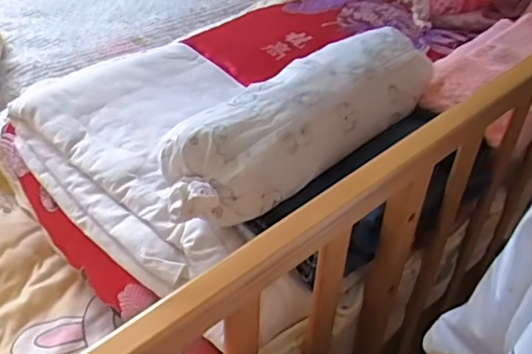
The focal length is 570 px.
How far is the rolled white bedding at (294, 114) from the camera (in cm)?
57.9
